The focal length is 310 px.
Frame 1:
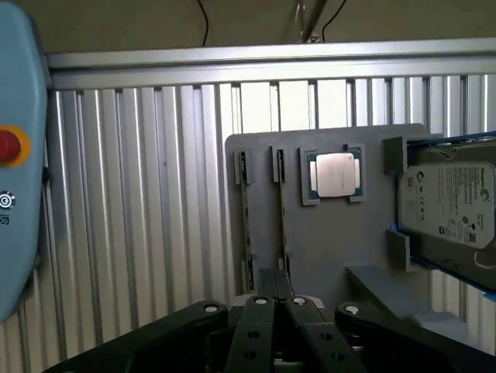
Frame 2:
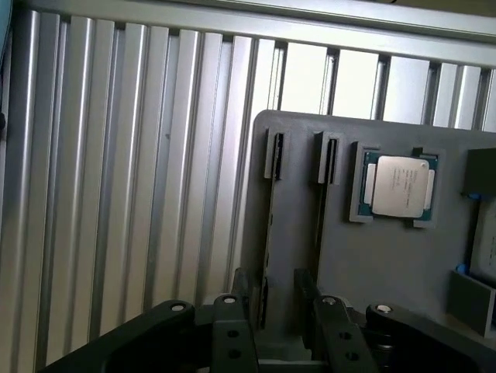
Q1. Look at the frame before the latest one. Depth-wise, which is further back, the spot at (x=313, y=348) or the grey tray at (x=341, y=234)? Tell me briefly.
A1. Farther: the grey tray at (x=341, y=234)

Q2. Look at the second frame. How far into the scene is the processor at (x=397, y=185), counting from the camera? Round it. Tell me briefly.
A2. Depth: 8 inches.

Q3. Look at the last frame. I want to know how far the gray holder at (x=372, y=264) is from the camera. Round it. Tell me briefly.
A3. Roughly 9 inches.

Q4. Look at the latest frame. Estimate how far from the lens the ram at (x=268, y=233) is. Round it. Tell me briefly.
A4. Somewhere near 9 inches.

